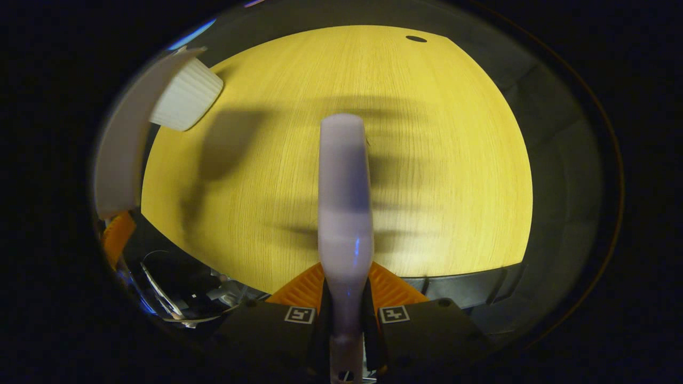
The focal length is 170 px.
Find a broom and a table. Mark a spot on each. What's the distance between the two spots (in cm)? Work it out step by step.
Broom: pixel (345, 202), depth ≈ 9.9 cm
Table: pixel (453, 160), depth ≈ 16.5 cm
Gap in the image plane ≈ 13.9 cm
Depth gap = 16.5 − 9.9 = 6.6 cm
Straight-line distance = √(gap in the image plane² + depth gap²) = √(13.9² + 6.6²) = 15.4 cm
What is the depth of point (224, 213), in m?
0.216
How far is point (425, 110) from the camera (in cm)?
17.3
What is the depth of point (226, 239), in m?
0.214
